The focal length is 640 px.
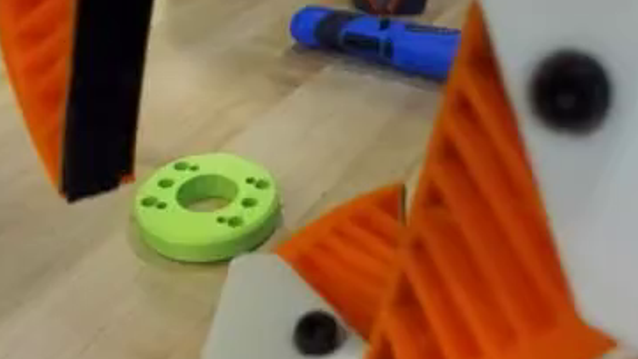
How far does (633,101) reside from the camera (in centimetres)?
7.7

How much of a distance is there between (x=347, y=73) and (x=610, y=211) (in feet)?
1.68

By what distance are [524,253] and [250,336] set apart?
0.05m

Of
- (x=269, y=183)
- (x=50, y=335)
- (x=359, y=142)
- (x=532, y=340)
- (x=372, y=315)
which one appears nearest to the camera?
(x=532, y=340)

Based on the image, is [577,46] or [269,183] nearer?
[577,46]

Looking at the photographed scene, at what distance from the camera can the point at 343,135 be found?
504 mm

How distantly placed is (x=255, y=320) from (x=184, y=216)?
290mm

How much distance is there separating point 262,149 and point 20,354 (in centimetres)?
21.1

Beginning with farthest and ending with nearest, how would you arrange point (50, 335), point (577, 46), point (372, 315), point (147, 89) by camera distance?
point (147, 89), point (50, 335), point (372, 315), point (577, 46)

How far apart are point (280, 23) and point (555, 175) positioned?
60.3 cm

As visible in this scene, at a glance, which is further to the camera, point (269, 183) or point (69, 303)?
point (269, 183)

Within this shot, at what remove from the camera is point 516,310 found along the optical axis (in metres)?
0.11

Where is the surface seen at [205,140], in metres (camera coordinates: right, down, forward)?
(-0.084, -0.029, 0.499)

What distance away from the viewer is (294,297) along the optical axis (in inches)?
4.75

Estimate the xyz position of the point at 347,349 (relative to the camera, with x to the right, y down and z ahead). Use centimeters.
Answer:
(0.5, 3.1, 11.8)

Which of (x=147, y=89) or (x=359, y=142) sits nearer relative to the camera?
(x=359, y=142)

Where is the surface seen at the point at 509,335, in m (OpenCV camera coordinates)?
(0.035, 0.028, 0.113)

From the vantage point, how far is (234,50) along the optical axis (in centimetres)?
61.7

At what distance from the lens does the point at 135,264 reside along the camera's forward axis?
0.40m

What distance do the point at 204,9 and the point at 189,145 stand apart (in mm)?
248

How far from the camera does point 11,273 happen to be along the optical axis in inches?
15.40

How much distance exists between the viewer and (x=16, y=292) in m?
0.38

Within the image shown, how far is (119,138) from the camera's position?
0.620ft
